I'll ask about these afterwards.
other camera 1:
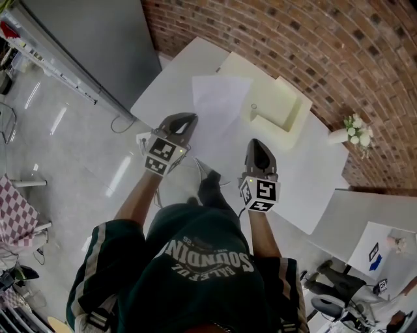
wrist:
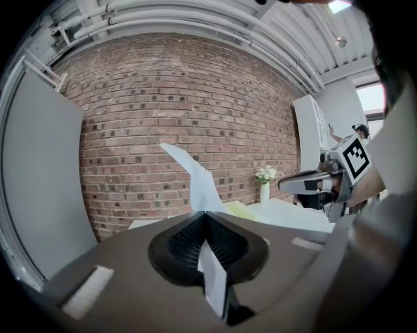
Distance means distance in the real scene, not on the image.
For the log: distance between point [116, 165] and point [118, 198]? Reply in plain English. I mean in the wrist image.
The real-world distance between point [116, 165] and point [118, 198] is approximately 213 mm.
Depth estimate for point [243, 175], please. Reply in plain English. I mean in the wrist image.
The range from the camera to point [243, 175] is 768 mm.
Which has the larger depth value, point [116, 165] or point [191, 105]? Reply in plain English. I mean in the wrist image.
Of point [116, 165] and point [191, 105], the one sitting further away is point [191, 105].
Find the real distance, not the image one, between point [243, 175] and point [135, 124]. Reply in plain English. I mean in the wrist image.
The straight-line distance between point [243, 175] and point [135, 124] is 863 mm.
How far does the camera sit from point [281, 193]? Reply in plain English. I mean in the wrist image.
In camera coordinates, point [281, 193] has a depth of 959 mm.
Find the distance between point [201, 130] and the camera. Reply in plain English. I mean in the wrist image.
From the lens, point [201, 130] is about 650 mm away.
